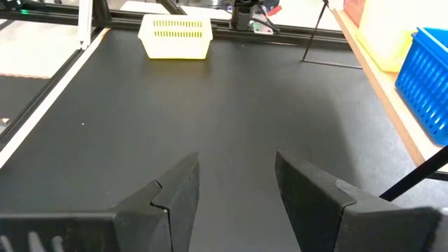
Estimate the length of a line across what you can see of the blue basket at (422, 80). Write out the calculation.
True span ≈ 9.2 cm
Edge pixels: (421, 28), (421, 124)
Apparent span = 124 - 28 = 96 px
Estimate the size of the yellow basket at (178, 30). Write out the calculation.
True span ≈ 15.6 cm
Edge pixels: (138, 36), (212, 37)
Apparent span = √((212 - 138)² + (37 - 36)²) = 74 px
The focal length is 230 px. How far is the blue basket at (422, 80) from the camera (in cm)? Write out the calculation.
Depth = focal length · true span / apparent span = 230 · 9.2 / 96 = 22.0 cm
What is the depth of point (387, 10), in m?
0.274
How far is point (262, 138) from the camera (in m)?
0.384
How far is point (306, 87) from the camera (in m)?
0.491
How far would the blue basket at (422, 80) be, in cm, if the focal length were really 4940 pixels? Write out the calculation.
Depth = focal length · true span / apparent span = 4940 · 9.2 / 96 = 473.4 cm
